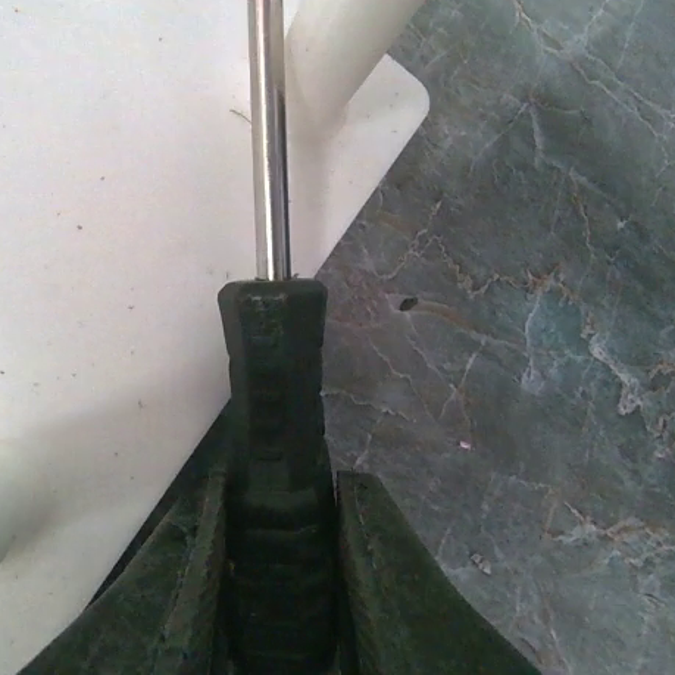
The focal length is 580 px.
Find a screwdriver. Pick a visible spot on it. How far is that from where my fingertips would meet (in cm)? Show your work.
Where the fingertips would meet: pixel (295, 529), depth ≈ 9.5 cm
Screwdriver: pixel (280, 572), depth ≈ 7.9 cm
Ahead = object depth − fingertip depth = 7.9 − 9.5 = -1.6 cm
Right of the fingertips ≈ -0.2 cm
Down from the fingertips ≈ 0.0 cm
Total distance = √(ahead² + right² + down²) = √((-1.6)² + (-0.2)² + 0.0²) = 1.6 cm
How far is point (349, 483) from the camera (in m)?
0.085
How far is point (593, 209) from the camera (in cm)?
13.5
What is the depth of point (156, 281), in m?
0.099
